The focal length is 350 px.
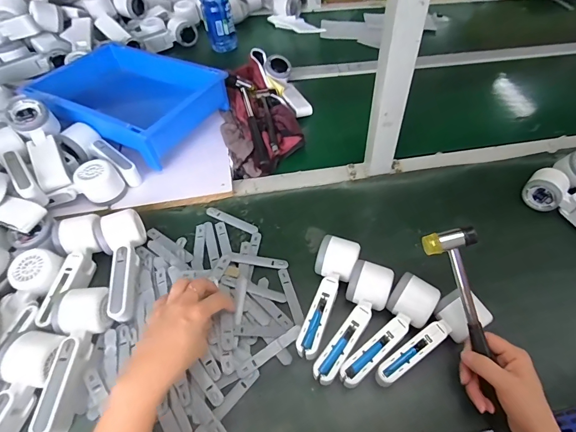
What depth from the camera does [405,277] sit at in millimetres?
456

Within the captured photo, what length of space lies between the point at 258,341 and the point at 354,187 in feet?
0.979

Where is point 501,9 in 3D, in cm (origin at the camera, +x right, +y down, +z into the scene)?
(73.3, -70.9, 112.1)

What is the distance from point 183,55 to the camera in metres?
0.948

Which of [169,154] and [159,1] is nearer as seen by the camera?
[169,154]

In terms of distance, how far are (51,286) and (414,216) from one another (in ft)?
1.757

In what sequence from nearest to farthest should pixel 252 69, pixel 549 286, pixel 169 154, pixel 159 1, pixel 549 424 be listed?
pixel 549 424 < pixel 549 286 < pixel 169 154 < pixel 252 69 < pixel 159 1

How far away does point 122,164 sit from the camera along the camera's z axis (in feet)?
1.961

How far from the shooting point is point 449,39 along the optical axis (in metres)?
1.308

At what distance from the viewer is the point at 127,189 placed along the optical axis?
2.004 feet

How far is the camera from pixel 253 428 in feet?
1.329

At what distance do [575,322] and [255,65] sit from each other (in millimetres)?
775

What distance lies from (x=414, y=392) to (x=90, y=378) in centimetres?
39.2

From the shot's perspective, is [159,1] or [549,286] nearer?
[549,286]

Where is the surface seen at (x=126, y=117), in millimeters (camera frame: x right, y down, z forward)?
(-365, -226, 836)

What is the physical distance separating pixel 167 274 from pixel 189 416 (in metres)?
0.185

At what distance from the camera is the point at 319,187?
60.5 centimetres

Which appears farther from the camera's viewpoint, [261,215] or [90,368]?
[261,215]

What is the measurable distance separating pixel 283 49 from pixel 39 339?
917 mm

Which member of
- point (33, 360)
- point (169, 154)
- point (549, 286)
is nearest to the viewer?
point (33, 360)

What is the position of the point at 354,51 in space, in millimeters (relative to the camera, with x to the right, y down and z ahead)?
(187, -460, 954)

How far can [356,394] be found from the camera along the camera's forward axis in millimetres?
419

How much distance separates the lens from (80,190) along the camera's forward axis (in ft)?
1.920
